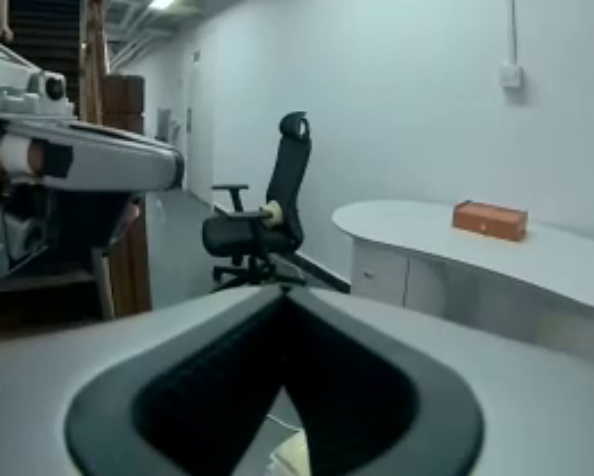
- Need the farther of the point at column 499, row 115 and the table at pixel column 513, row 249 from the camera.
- the point at column 499, row 115
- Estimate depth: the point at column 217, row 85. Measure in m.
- around 3.825 m
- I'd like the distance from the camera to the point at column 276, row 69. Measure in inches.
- around 109.4 in
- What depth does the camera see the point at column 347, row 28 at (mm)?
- around 2018 mm
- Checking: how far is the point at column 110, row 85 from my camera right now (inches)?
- around 50.1 in
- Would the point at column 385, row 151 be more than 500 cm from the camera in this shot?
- nope
